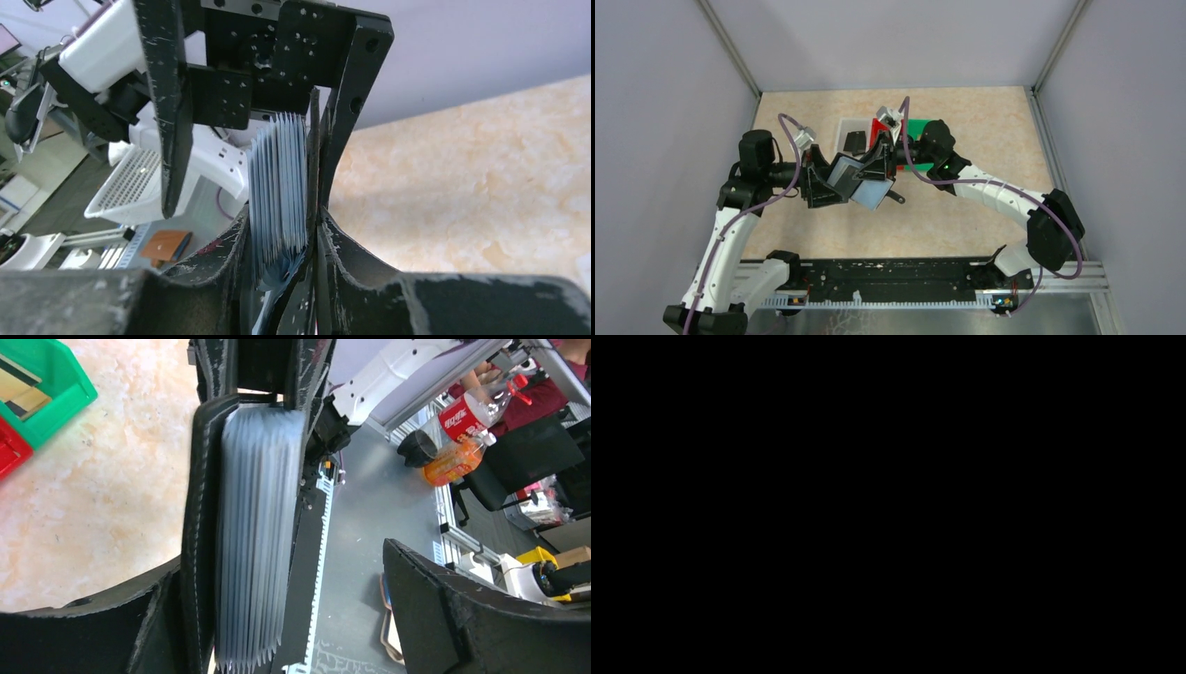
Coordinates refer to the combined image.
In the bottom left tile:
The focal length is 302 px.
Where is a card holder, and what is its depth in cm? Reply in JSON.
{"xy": [258, 548], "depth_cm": 8.8}
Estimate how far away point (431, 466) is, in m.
0.891
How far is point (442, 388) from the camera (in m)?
0.792
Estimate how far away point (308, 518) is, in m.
0.578
